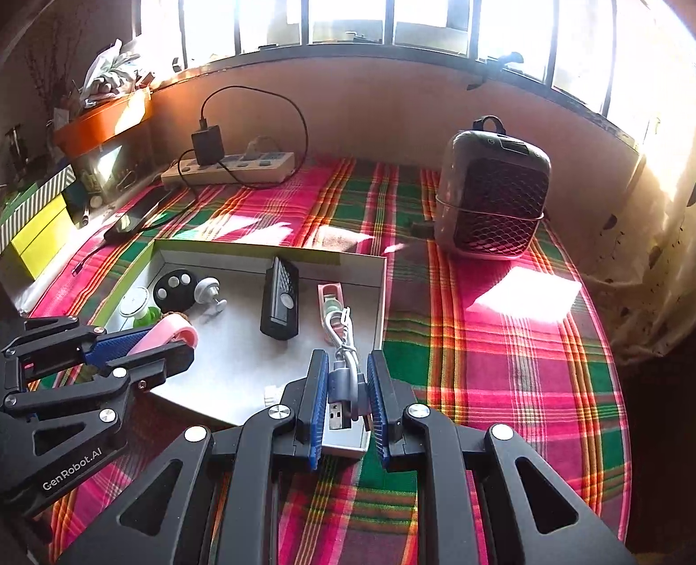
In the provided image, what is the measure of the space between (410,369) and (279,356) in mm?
96

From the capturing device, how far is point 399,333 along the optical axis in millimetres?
210

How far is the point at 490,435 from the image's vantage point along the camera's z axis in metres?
0.063

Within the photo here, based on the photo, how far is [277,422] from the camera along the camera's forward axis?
73mm

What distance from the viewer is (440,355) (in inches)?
7.74

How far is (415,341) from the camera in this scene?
0.672ft

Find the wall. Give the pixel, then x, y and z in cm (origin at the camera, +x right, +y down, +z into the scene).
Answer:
(361, 102), at (2.4, -30.4, 39.1)

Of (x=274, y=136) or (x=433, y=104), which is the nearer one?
(x=433, y=104)

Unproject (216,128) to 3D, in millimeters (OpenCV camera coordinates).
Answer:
(-226, -268, 382)

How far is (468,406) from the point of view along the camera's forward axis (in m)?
0.165

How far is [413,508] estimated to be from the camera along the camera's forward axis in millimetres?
120

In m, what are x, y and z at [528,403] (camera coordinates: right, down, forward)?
(0.140, 0.092, 0.163)

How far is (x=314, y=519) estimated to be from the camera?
115 mm

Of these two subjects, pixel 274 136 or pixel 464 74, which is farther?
pixel 274 136

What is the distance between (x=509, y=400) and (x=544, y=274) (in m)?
0.179

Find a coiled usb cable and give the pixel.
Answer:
[342,365]

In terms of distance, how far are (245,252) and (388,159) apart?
1.112ft

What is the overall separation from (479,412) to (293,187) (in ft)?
1.179

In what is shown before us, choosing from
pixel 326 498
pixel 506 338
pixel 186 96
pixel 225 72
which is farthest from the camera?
pixel 186 96
